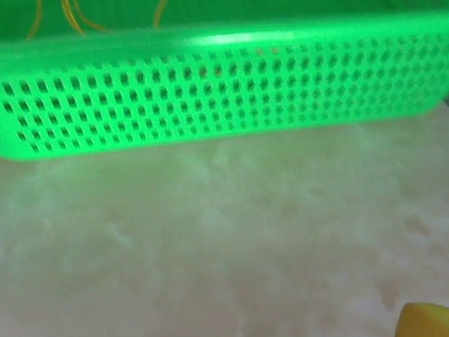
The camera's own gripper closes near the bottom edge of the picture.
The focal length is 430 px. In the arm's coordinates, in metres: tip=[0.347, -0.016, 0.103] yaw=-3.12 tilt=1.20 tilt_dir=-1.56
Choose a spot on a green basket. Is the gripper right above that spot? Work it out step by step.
Green basket: pixel (219, 85)
Going straight down, the gripper lands: below the image
Error right in the image: about 0.017 m
Error up in the image: about 0.133 m
Image right, in the arm's axes = (cos(yaw), sin(yaw)) = (cos(-3.12), sin(-3.12)) = (-1.000, -0.022)
Image up, in the arm's axes = (-sin(yaw), cos(yaw)) = (0.022, -1.000)
Move = error right * image right + error up * image up = 0.017 * (-1.000, -0.022) + 0.133 * (0.022, -1.000) = (-0.014, -0.133) m
Goal = tip + move = (0.347, -0.016) + (-0.014, -0.133) = (0.333, -0.149) m
Distance to move = sqrt((-0.014)^2 + (-0.133)^2) = 0.134 m
Lined up (within 0.02 m)? 0.134 >= 0.02, so no
